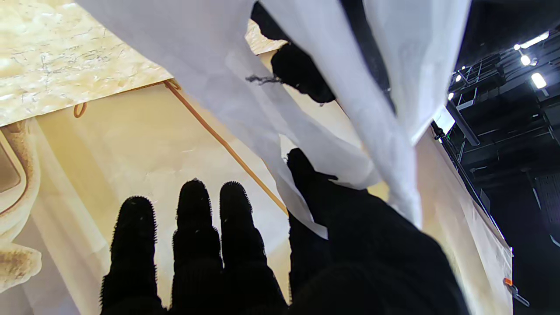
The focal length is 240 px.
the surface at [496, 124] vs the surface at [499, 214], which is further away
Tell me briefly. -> Looks like the surface at [496, 124].
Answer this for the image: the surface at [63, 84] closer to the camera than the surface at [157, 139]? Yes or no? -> Yes
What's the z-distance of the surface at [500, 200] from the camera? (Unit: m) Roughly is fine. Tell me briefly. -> It's about 2.1m away.
